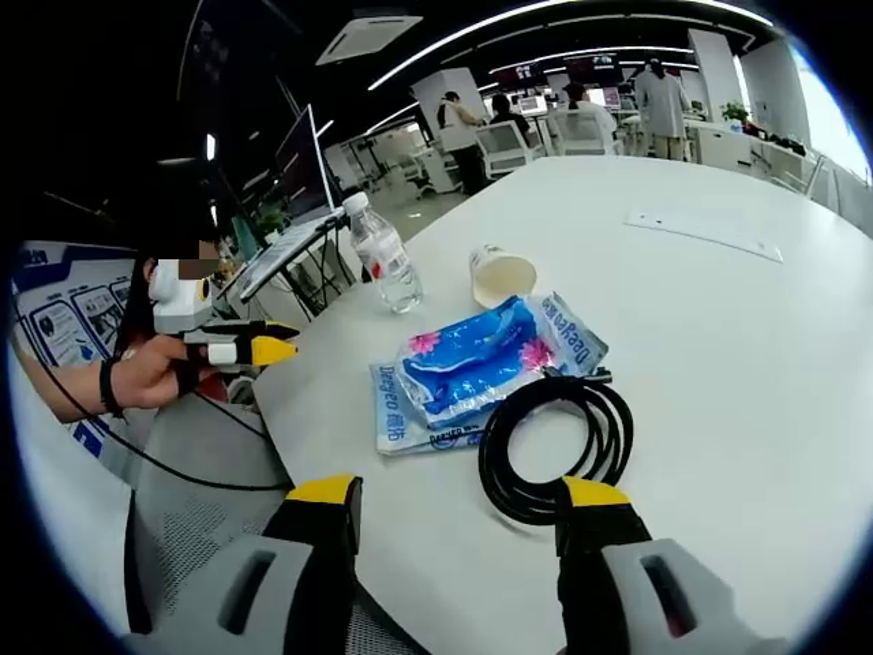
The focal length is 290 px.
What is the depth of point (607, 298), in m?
0.28
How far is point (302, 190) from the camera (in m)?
0.53
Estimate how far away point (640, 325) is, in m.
0.24
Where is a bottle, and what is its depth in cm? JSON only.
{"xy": [377, 244], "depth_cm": 33.2}
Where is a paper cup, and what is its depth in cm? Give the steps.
Pixel: (501, 273)
Edge pixels: (472, 283), (528, 260)
Apparent size = sqrt((528 - 472)**2 + (283 - 260)**2) = 61 px
True size ~ 6.8 cm
Distance from the camera = focal length * true size / apparent size = 290 * 6.8 / 61 = 32.3 cm
